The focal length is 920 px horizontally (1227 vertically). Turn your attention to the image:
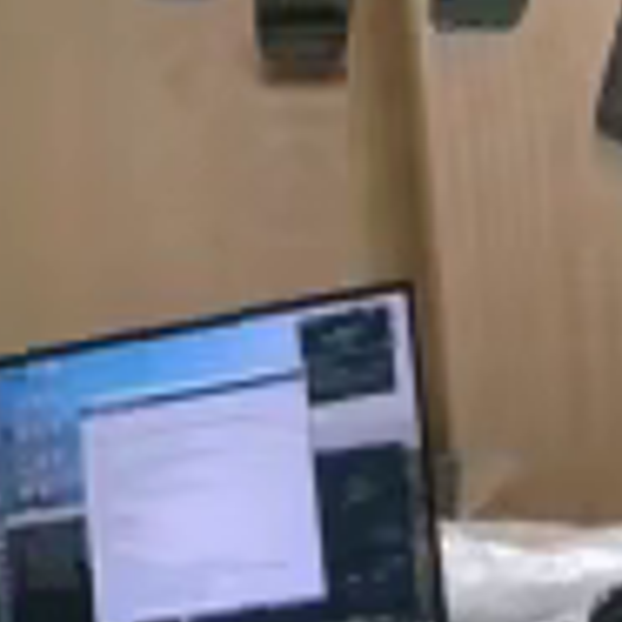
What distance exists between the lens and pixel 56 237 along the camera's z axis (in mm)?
2784

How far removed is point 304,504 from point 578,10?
198.2 cm

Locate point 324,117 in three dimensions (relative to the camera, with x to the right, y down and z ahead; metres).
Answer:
(0.037, -0.447, 2.847)

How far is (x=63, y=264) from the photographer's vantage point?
2.785 m

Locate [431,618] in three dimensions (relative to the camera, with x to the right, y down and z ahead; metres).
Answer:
(0.136, 0.265, 1.049)

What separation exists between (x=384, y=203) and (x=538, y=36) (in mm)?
573

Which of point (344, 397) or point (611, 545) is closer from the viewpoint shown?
point (344, 397)

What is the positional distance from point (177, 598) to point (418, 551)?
284 millimetres

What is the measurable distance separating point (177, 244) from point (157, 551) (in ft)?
5.887

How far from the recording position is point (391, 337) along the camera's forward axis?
1.080m

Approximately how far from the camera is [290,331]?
1.088m

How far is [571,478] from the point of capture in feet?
8.734

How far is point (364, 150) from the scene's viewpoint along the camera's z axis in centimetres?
285.7

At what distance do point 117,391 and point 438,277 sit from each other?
5.487ft

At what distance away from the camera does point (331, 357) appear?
108.2 centimetres

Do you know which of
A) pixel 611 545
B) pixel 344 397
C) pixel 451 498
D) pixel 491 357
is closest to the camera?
pixel 344 397

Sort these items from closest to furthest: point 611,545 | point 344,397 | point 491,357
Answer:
point 344,397, point 611,545, point 491,357

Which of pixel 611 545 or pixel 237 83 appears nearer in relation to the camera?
pixel 611 545

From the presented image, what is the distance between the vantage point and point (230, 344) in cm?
109.1

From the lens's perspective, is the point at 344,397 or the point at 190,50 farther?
the point at 190,50

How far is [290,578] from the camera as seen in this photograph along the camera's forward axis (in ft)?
3.486

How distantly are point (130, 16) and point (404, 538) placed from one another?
206.3 centimetres

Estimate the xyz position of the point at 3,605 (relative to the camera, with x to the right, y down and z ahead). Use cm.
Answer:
(-37.2, 26.9, 107.8)
